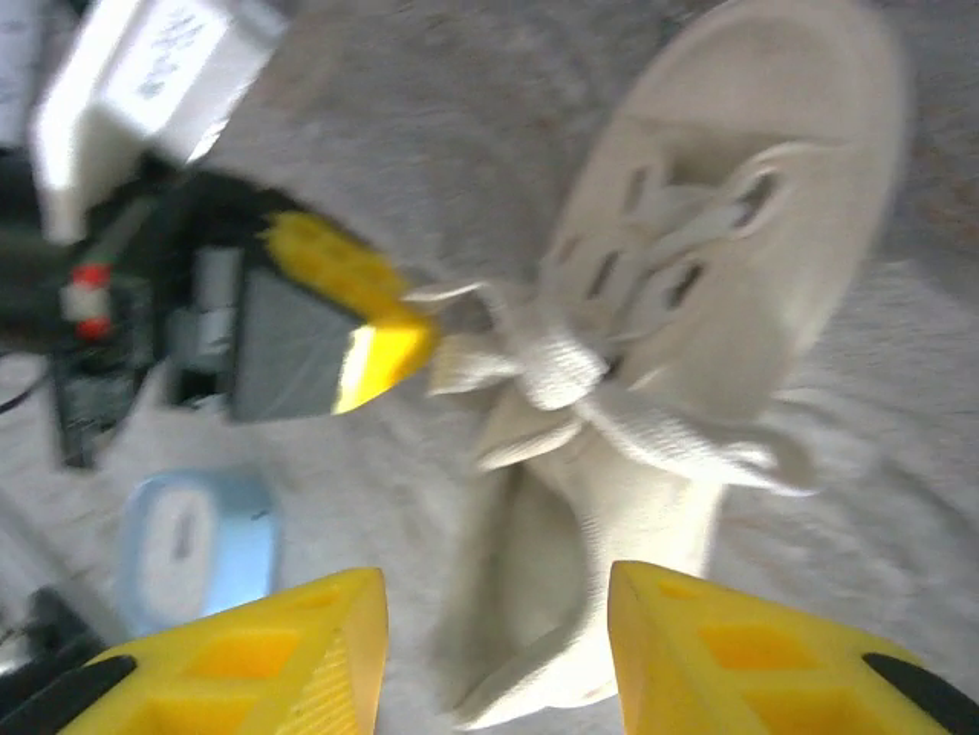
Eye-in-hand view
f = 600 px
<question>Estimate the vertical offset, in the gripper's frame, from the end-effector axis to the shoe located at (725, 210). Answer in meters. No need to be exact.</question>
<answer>up 0.04</answer>
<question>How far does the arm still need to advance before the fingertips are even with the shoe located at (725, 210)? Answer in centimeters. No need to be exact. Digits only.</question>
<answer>10</answer>
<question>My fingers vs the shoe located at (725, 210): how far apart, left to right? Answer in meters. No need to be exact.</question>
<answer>right 0.07</answer>
